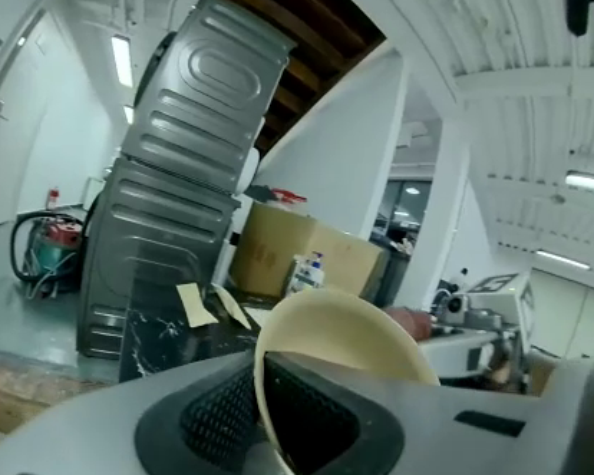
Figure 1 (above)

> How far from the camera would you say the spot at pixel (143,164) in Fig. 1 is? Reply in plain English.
The spot at pixel (143,164) in Fig. 1 is at a depth of 63.5 centimeters.
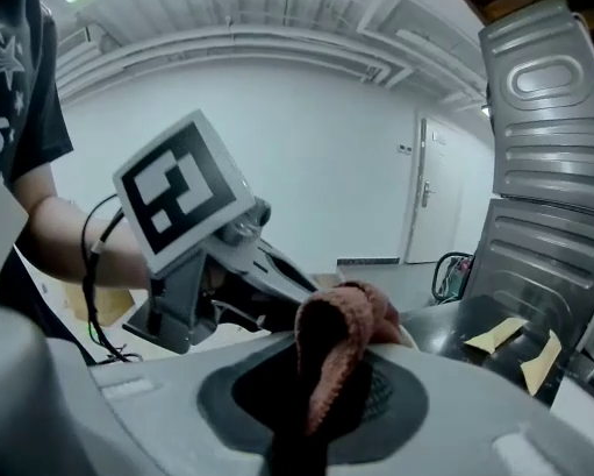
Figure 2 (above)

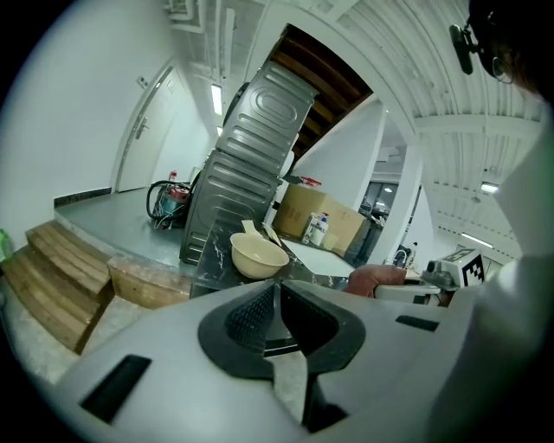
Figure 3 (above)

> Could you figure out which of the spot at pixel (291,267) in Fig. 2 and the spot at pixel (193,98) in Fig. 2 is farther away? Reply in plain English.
Given the spot at pixel (291,267) in Fig. 2 and the spot at pixel (193,98) in Fig. 2, the farther one from the lens is the spot at pixel (193,98) in Fig. 2.
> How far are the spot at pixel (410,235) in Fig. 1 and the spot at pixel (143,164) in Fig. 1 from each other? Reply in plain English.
The distance from the spot at pixel (410,235) in Fig. 1 to the spot at pixel (143,164) in Fig. 1 is 735.1 centimeters.
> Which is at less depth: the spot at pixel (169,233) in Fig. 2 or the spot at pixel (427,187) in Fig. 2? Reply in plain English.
From the camera's viewpoint, the closer of the spot at pixel (169,233) in Fig. 2 and the spot at pixel (427,187) in Fig. 2 is the spot at pixel (169,233) in Fig. 2.
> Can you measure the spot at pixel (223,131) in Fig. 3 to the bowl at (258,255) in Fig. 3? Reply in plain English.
The 3D distance between the spot at pixel (223,131) in Fig. 3 and the bowl at (258,255) in Fig. 3 comes to 82.9 centimeters.
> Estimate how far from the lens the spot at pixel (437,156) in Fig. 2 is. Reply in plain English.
From the lens, the spot at pixel (437,156) in Fig. 2 is about 182.0 centimeters away.
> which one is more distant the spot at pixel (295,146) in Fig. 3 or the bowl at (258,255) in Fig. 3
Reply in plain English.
Between the spot at pixel (295,146) in Fig. 3 and the bowl at (258,255) in Fig. 3, the greater distance from the camera belongs to the spot at pixel (295,146) in Fig. 3.
